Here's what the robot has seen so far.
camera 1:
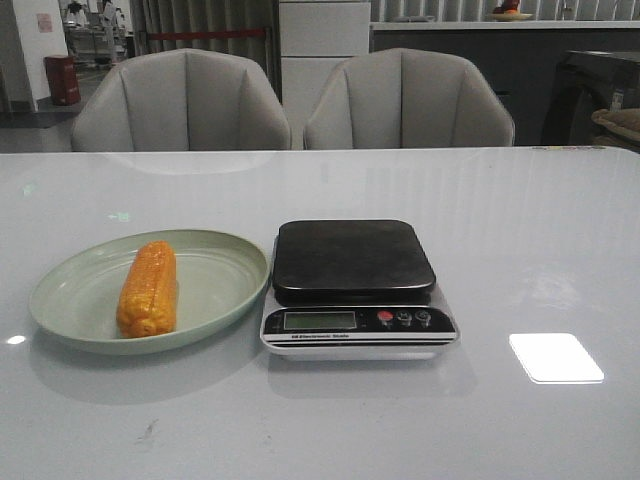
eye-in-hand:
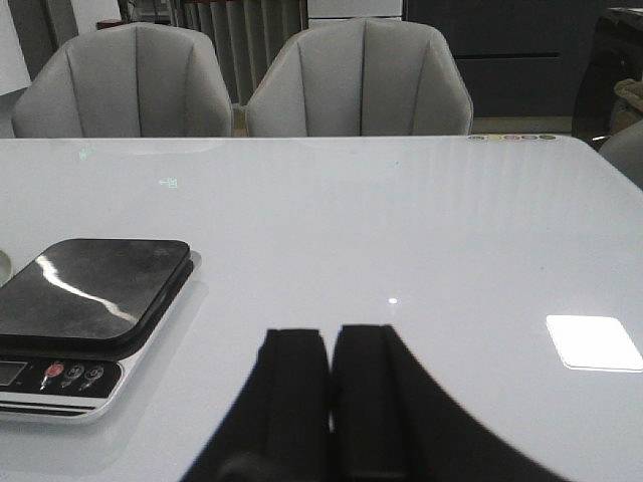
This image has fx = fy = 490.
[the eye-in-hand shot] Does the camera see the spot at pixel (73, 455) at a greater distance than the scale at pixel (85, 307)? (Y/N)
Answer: N
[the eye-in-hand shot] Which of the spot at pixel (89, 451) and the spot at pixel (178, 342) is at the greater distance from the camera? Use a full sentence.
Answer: Measured from the camera, the farther of the spot at pixel (89, 451) and the spot at pixel (178, 342) is the spot at pixel (178, 342).
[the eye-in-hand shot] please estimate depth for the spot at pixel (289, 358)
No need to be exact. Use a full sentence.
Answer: Looking through the camera, the spot at pixel (289, 358) is about 10 cm away.
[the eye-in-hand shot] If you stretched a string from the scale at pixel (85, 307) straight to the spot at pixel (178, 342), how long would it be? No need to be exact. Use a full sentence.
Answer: A string stretched from the scale at pixel (85, 307) to the spot at pixel (178, 342) would measure 7 cm.
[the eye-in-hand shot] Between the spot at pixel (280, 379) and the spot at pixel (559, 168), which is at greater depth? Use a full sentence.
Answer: Of the spot at pixel (280, 379) and the spot at pixel (559, 168), the camera is farther from the spot at pixel (559, 168).
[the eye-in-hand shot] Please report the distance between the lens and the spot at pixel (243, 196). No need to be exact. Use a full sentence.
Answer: Looking through the camera, the spot at pixel (243, 196) is about 66 cm away.
